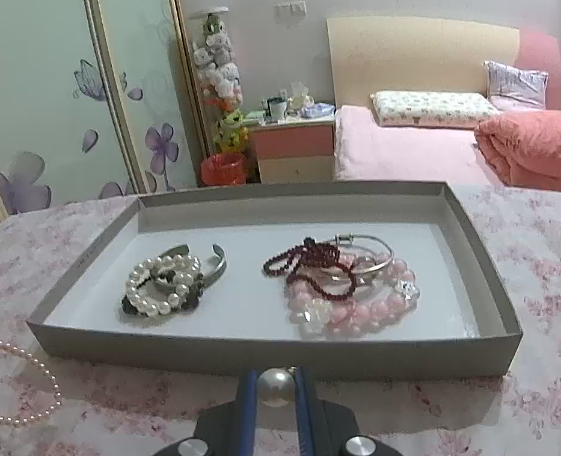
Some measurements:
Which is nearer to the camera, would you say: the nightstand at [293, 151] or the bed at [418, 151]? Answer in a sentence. The closer one is the bed.
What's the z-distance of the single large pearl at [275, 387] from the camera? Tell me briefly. Maybe 11 cm.
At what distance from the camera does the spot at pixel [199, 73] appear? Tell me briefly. 201 cm or so.
